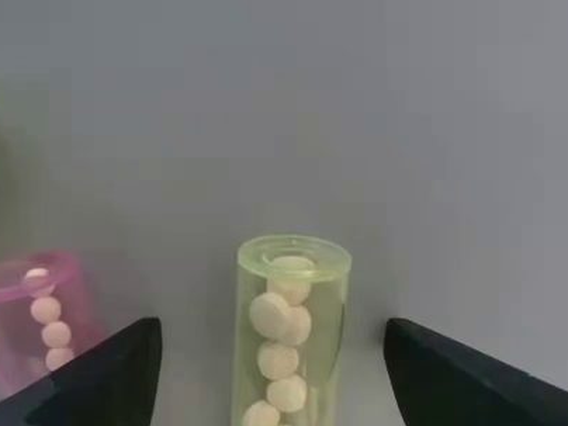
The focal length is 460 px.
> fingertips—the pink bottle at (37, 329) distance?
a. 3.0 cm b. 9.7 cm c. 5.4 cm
c.
